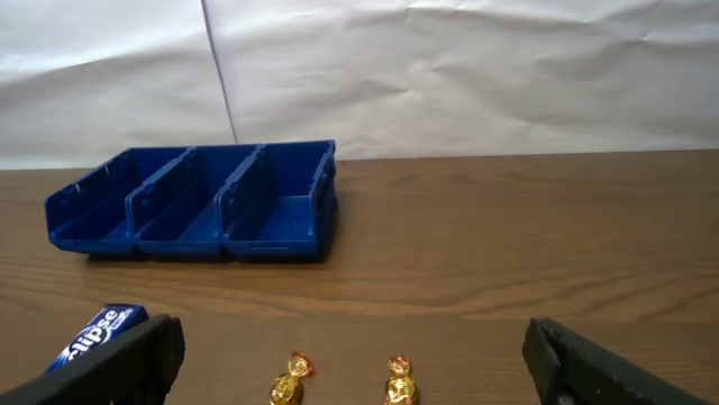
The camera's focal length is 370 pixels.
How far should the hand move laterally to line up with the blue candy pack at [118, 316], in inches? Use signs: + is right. -8.1
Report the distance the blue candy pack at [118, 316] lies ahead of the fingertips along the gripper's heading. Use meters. 0.151
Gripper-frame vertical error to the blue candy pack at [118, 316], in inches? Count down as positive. 6.1
